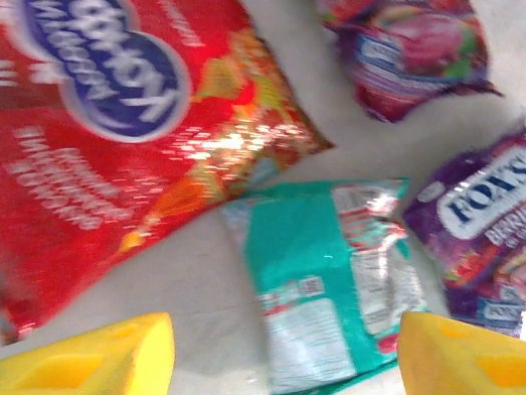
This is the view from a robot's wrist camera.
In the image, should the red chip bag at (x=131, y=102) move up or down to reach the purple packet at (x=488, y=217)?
down
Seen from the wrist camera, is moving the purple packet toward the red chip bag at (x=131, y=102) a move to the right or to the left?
left
